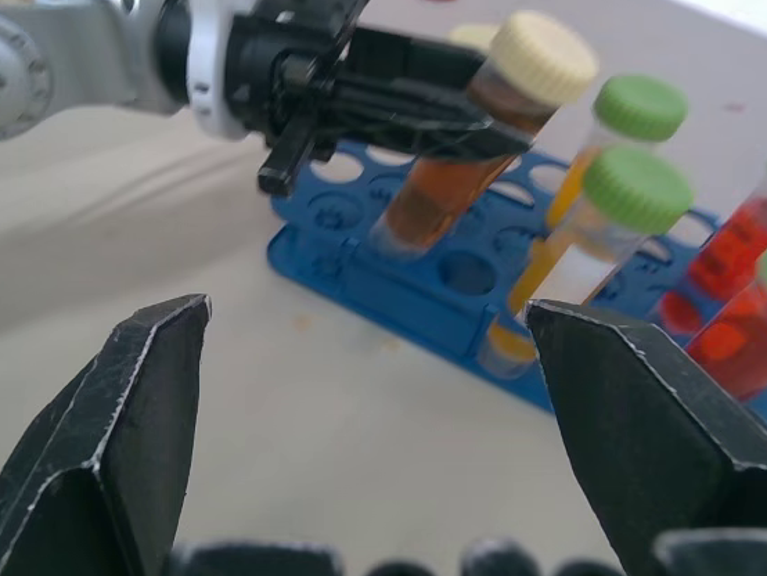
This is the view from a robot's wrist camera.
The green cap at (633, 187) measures 33 millimetres across.
